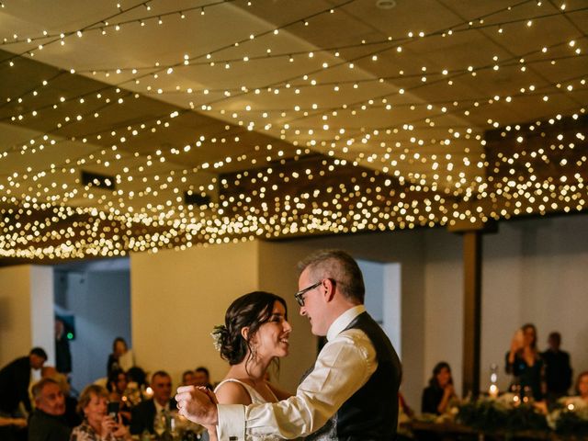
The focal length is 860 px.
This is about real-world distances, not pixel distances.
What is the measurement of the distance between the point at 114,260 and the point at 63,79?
9.31m

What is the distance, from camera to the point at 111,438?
457 cm

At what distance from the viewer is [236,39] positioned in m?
5.04

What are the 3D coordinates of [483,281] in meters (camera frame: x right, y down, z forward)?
(2.44, 0.78, 11.03)

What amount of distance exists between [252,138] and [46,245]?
12.9 feet

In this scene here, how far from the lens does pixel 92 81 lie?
6031mm

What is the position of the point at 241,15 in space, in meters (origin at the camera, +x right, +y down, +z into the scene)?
(-0.29, -1.12, 4.70)

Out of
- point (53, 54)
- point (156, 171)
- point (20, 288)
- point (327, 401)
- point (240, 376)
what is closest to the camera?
point (327, 401)

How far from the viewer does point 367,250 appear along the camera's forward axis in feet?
36.1

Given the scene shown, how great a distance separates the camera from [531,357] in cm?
834

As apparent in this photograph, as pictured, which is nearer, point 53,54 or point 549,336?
point 53,54

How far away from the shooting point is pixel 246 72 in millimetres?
5633

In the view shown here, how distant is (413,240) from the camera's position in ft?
38.7

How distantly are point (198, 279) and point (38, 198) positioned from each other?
2268 millimetres

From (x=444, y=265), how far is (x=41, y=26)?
793 cm

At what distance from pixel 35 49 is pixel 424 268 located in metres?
7.76

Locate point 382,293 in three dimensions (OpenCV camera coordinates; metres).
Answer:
(1.41, 1.16, 13.66)

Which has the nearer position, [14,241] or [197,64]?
[197,64]

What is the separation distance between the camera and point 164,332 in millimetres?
10547

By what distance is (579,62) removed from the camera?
5672mm

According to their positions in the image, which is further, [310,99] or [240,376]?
[310,99]

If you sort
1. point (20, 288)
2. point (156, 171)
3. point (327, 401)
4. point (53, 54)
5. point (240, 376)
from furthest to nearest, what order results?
point (20, 288) → point (156, 171) → point (53, 54) → point (240, 376) → point (327, 401)

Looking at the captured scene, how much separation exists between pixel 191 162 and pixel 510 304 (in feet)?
14.7
